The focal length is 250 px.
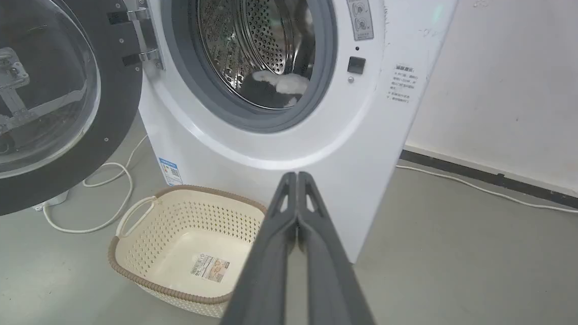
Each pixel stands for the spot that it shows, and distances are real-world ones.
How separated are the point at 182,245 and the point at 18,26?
1.751ft

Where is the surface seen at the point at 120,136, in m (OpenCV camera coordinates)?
(-0.340, -0.052, 0.498)

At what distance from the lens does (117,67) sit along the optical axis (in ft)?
1.498

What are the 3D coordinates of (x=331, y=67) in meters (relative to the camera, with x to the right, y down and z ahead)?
(0.066, -0.145, 0.381)

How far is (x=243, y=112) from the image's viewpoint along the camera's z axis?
0.545m

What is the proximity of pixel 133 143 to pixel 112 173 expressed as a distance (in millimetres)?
193

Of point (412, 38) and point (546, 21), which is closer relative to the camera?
point (412, 38)

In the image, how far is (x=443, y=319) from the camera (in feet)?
1.755

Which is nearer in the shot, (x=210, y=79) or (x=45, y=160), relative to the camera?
(x=45, y=160)

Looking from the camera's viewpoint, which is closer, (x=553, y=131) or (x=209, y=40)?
(x=209, y=40)

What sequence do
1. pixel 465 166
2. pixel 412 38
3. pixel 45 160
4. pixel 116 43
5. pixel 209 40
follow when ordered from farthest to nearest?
pixel 465 166
pixel 209 40
pixel 116 43
pixel 45 160
pixel 412 38

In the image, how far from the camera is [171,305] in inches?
21.30

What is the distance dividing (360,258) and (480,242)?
36.6 centimetres

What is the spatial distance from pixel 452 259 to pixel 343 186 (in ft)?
1.433

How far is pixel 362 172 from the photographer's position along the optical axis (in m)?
0.436

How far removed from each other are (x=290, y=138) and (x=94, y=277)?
58.4 cm

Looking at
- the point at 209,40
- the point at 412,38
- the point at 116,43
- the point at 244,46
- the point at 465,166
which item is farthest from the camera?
the point at 465,166

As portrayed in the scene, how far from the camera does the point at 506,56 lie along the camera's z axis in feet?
2.199

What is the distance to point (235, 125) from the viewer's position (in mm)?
537

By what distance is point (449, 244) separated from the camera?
0.687 meters

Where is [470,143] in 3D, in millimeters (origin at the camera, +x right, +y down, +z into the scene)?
(623, -66, 838)

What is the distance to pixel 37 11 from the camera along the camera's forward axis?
337 mm

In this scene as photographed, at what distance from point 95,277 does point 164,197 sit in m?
0.255
